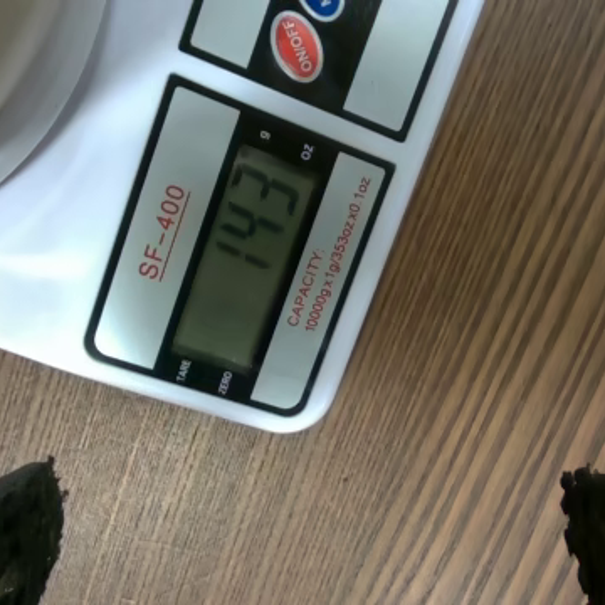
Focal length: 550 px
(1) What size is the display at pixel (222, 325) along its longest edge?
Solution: Best guess, 5.1 cm.
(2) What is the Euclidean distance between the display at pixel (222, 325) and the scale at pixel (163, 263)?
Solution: My estimate is 2.0 cm.
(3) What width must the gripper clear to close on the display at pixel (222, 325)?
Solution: 1.9 cm
